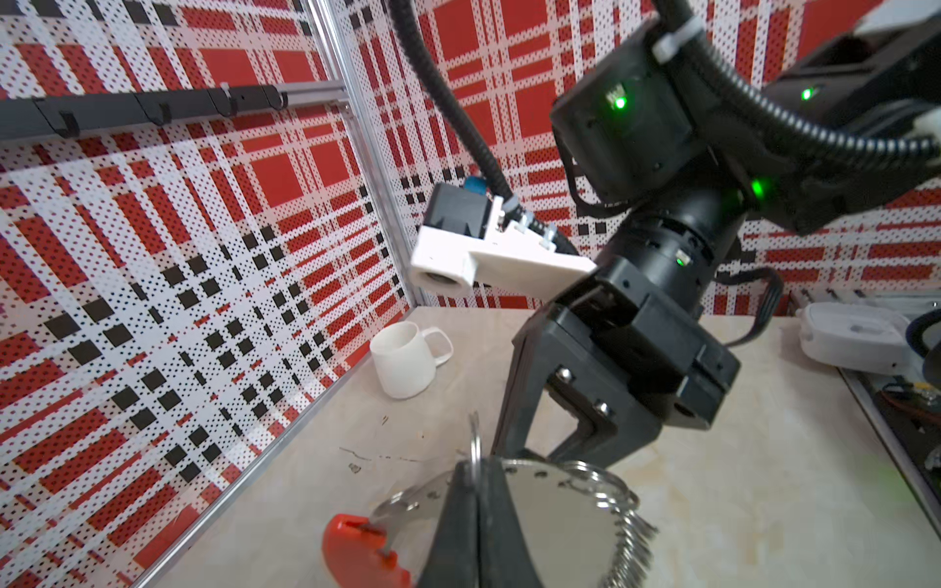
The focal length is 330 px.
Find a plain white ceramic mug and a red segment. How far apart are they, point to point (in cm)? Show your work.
Plain white ceramic mug: pixel (403, 358), depth ≈ 50.2 cm
Red segment: pixel (86, 423), depth ≈ 37.8 cm
Gap in the image plane ≈ 33.9 cm
Depth gap = 50.2 − 37.8 = 12.4 cm
Straight-line distance = √(gap in the image plane² + depth gap²) = √(33.9² + 12.4²) = 36.1 cm
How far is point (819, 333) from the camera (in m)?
0.394
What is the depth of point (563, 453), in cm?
15.7
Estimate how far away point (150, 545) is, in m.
0.428
